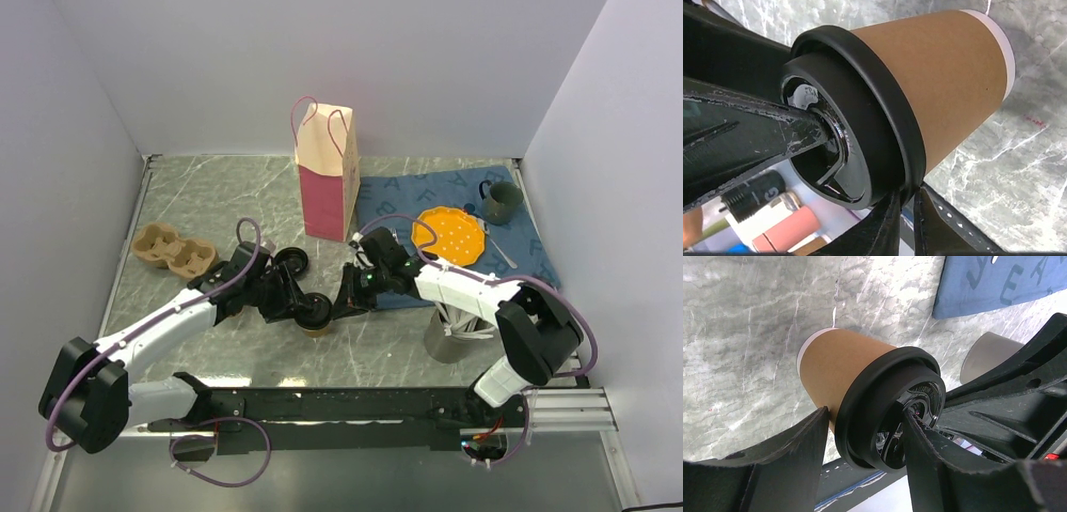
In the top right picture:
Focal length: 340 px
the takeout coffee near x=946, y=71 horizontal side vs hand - right
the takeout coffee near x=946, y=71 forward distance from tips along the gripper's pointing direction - 3.7 cm
